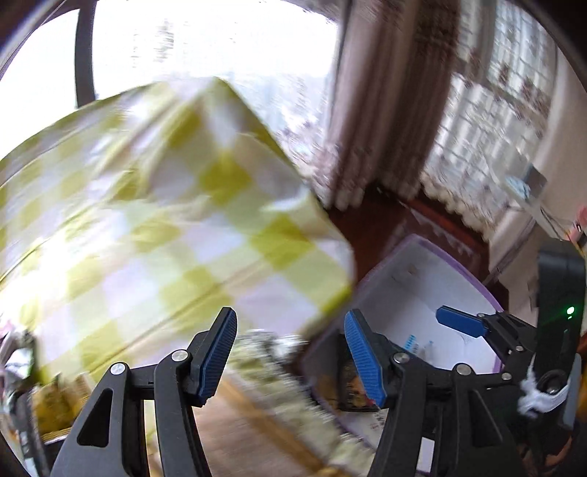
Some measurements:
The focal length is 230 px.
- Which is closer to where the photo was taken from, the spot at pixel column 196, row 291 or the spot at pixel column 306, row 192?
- The spot at pixel column 196, row 291, it seems.
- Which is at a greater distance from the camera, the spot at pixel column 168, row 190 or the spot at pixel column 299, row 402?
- The spot at pixel column 168, row 190 is more distant.
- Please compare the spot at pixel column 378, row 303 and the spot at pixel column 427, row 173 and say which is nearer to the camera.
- The spot at pixel column 378, row 303 is nearer the lens.
